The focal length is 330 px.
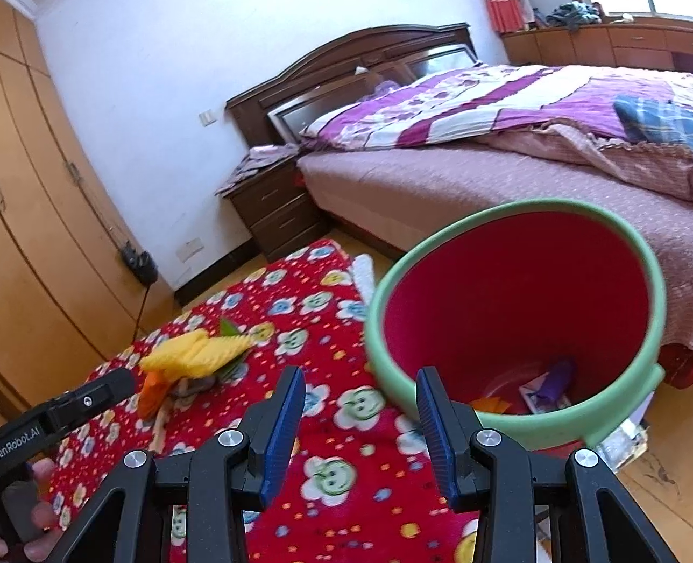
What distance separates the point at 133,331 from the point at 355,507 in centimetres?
133.2

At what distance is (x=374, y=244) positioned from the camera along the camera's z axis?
57.65 inches

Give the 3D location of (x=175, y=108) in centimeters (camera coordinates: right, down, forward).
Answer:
(-104.8, -104.6, 163.2)

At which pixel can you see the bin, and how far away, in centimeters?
[516, 318], 36.3 centimeters

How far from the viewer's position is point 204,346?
31.5 cm

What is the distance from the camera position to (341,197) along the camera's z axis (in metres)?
1.417

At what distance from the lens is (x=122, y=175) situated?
1.621 m

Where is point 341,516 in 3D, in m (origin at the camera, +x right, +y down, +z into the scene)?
(-0.005, 0.142, 0.165)

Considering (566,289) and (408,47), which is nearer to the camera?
(566,289)

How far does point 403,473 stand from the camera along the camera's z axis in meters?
0.173

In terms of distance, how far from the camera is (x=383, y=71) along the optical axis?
1.988 metres

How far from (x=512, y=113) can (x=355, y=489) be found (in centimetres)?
89.3

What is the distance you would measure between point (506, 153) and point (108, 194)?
2071 mm

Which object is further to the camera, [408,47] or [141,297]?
[408,47]

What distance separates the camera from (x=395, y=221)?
3.576 feet

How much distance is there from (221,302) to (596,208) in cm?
49.2

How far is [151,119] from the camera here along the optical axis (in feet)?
5.208

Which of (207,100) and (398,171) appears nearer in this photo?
(398,171)
